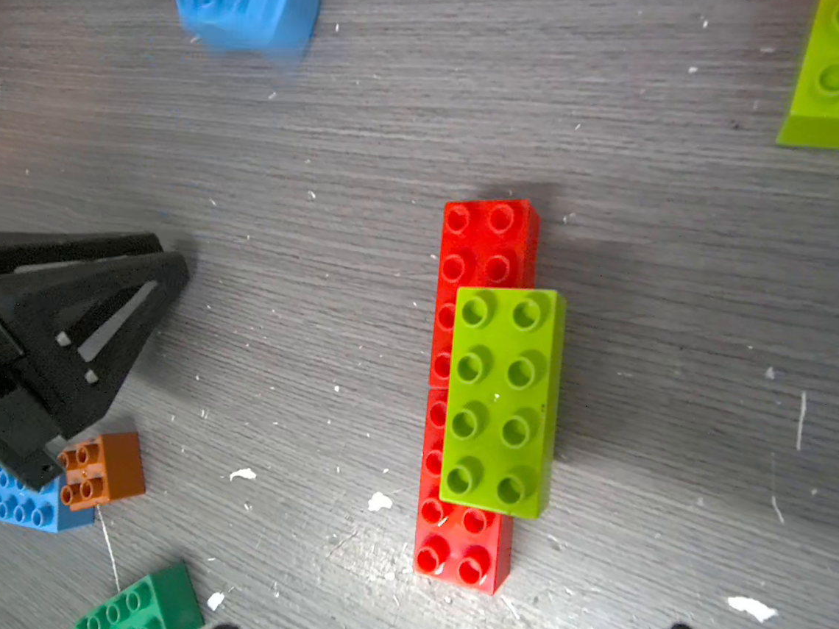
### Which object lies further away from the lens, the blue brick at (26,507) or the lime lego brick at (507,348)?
The blue brick

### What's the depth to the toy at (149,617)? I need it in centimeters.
About 24 cm

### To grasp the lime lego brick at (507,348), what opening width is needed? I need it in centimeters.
About 3 cm

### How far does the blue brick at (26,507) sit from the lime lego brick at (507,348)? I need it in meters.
About 0.29 m

